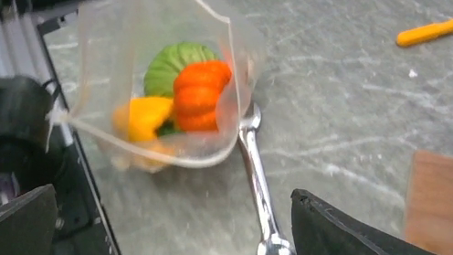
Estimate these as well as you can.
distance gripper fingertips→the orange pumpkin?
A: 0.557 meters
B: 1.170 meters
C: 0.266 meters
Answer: C
